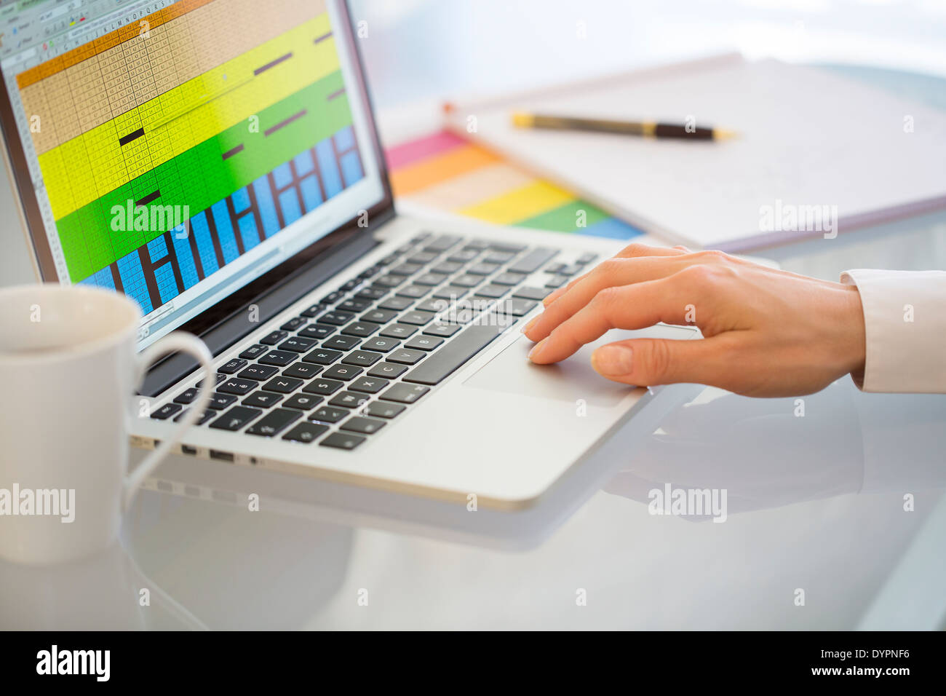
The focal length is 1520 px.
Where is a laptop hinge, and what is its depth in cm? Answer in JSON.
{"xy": [259, 311], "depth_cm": 77.4}
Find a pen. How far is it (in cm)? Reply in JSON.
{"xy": [621, 126], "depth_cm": 102.7}
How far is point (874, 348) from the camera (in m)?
0.69
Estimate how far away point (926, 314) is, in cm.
69.9
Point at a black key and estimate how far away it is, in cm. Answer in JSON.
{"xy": [453, 354], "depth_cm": 72.8}
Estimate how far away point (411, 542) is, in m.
0.64
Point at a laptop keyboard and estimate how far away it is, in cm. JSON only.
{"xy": [378, 343], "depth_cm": 74.1}
